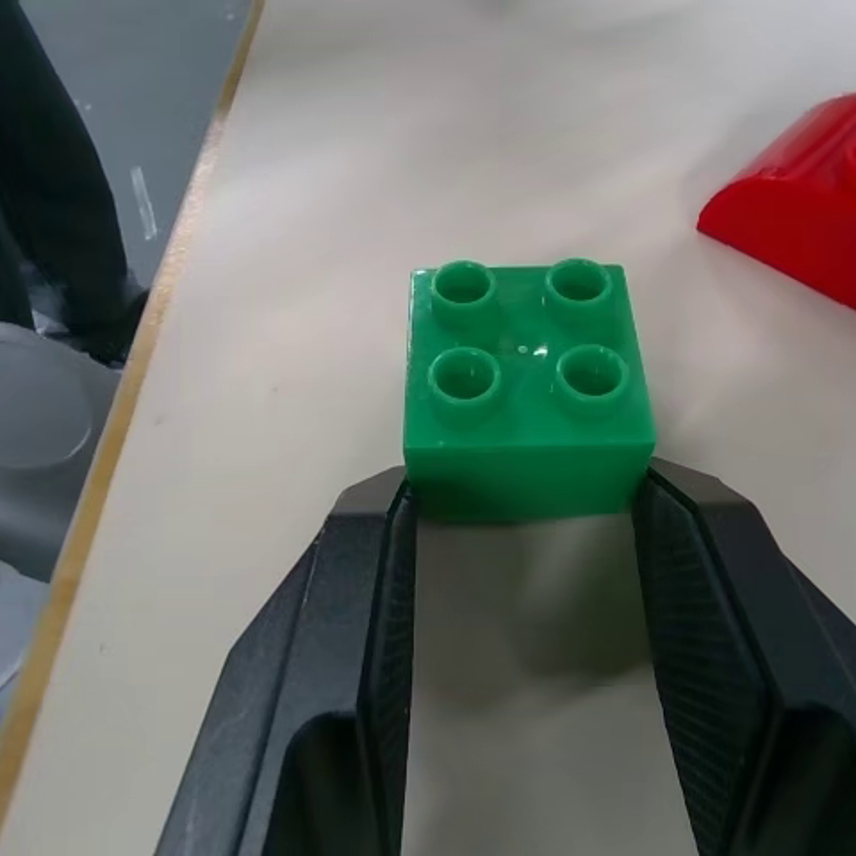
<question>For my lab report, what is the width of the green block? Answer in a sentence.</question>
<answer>The green block measures 2.9 centimetres across.</answer>
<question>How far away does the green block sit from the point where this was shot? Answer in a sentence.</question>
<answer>The green block appears at a camera distance of 8.4 centimetres.</answer>
